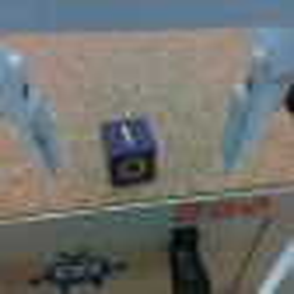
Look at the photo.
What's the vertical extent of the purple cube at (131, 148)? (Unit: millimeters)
The purple cube at (131, 148) stands 36 millimeters high.
